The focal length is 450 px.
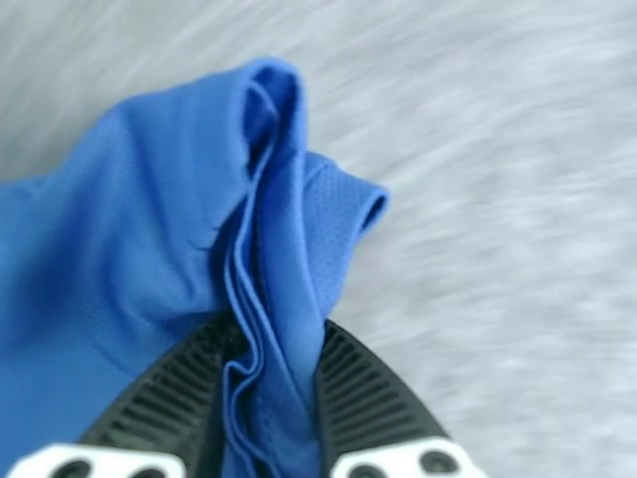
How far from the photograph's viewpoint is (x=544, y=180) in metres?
0.134

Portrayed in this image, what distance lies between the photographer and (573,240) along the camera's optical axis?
134 millimetres

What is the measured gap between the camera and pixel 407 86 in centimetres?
13.5

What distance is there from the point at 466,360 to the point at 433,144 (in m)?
0.066

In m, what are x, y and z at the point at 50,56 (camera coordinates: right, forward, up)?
(-0.086, 0.141, 0.058)

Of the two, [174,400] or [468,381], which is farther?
[468,381]

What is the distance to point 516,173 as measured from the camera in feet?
0.440

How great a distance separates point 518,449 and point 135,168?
0.139m

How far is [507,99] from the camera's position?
134 mm

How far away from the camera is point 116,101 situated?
140 mm

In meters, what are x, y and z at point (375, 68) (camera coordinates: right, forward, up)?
(0.015, 0.135, 0.051)

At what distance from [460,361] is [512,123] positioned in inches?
2.88

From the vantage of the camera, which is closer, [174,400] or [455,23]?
[174,400]

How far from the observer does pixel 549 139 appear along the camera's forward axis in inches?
5.25

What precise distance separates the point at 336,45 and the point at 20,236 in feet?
0.346

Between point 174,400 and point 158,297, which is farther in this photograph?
point 158,297

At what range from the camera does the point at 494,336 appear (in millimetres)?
136
